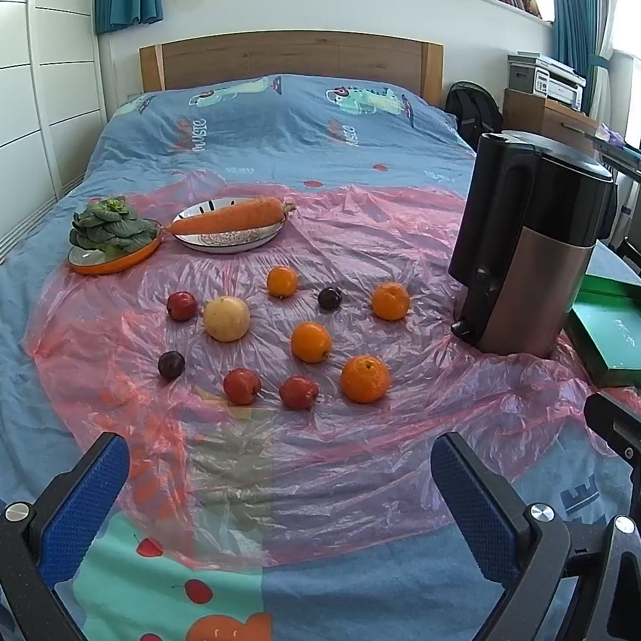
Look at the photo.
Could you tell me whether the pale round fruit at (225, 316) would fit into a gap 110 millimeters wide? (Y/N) Y
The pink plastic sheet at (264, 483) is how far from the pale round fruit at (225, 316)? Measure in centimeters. Roughly 18.0 centimeters.
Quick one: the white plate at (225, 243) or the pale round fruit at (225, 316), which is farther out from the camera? Farther: the white plate
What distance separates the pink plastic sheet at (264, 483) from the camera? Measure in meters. I'd estimate 0.256 meters.
